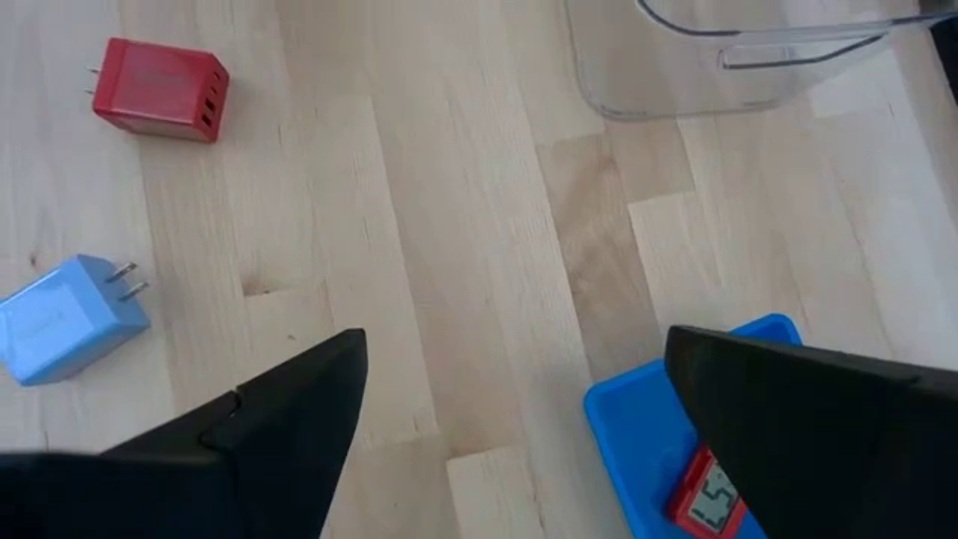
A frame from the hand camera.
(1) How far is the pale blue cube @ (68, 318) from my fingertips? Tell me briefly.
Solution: The pale blue cube @ (68, 318) sits 259 mm from the gripper's fingertips.
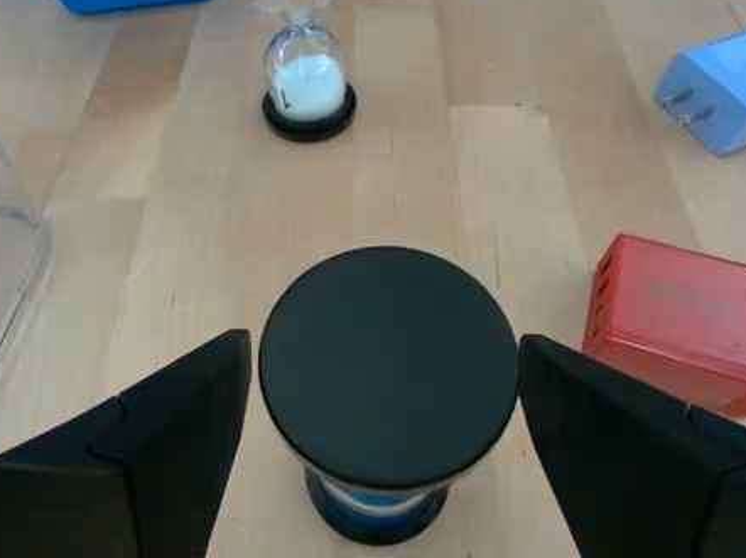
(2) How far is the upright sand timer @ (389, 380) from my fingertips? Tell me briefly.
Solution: The upright sand timer @ (389, 380) sits 9 mm from the gripper's fingertips.
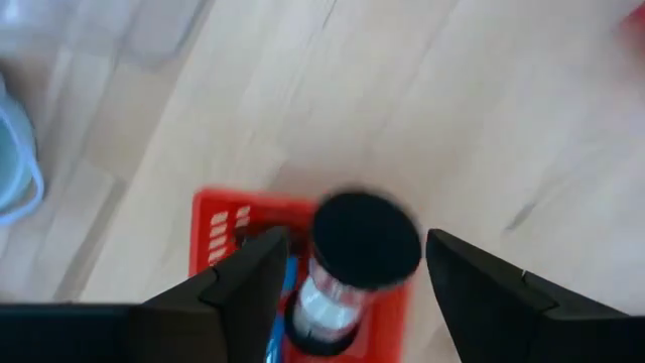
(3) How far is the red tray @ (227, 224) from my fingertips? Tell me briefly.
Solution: The red tray @ (227, 224) sits 99 mm from the gripper's fingertips.
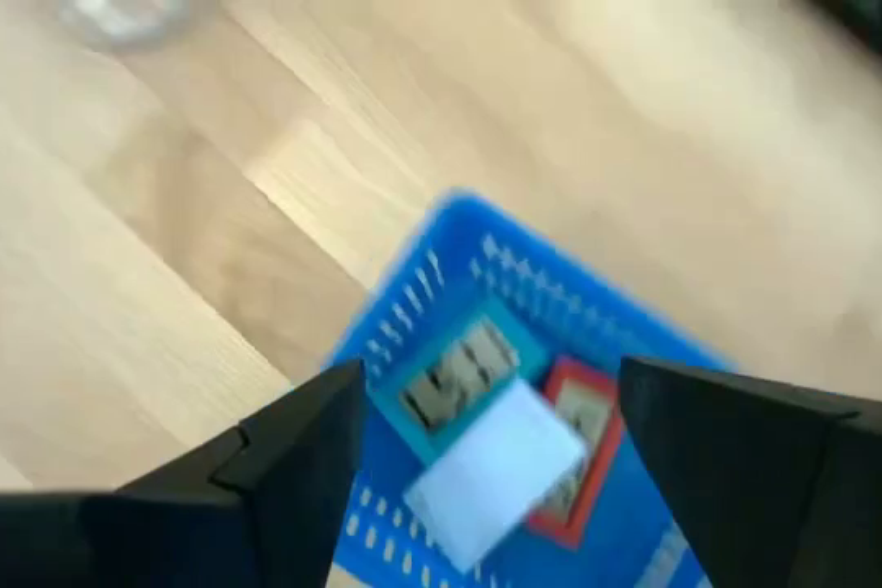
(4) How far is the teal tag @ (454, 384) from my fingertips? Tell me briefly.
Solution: The teal tag @ (454, 384) sits 97 mm from the gripper's fingertips.
